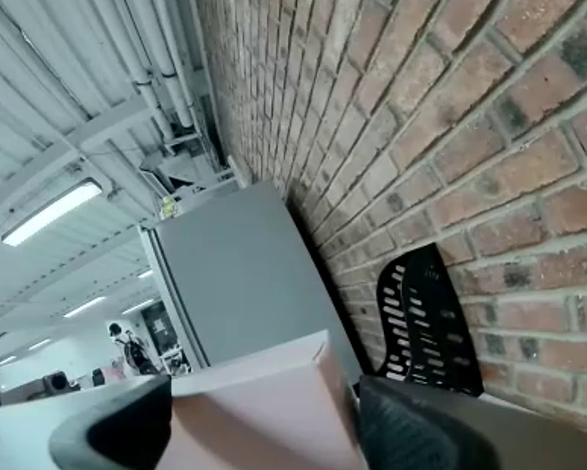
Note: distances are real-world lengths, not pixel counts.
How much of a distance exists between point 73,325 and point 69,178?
13.110 feet

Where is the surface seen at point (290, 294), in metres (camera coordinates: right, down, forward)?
(-0.008, 0.206, 0.771)

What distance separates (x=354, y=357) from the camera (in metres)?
0.749

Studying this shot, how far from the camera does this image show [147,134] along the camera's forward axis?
1.840 metres

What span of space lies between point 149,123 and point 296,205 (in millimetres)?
1747

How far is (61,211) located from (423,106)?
8.023 feet

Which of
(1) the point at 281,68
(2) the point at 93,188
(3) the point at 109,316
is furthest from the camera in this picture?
(3) the point at 109,316

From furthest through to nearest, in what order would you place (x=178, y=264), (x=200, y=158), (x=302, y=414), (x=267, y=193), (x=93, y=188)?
(x=200, y=158) → (x=93, y=188) → (x=267, y=193) → (x=178, y=264) → (x=302, y=414)

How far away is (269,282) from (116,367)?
3617 millimetres

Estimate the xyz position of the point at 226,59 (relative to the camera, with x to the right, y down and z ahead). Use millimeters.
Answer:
(-274, -808, 906)

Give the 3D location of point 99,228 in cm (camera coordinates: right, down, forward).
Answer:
(-267.5, -18.3, 253.9)

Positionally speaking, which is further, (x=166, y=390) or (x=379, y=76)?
(x=379, y=76)

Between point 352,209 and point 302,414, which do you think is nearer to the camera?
point 302,414

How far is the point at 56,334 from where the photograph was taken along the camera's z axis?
10.324ft

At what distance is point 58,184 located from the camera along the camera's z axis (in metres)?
1.546

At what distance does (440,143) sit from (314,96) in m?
0.333

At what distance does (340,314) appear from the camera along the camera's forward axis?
2.896 ft

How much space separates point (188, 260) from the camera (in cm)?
74.2

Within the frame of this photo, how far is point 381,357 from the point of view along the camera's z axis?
0.719 metres

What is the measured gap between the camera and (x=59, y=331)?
319.4 centimetres

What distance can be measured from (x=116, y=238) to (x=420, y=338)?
12.752 ft

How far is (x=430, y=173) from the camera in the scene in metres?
0.337

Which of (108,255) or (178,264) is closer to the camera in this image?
(178,264)
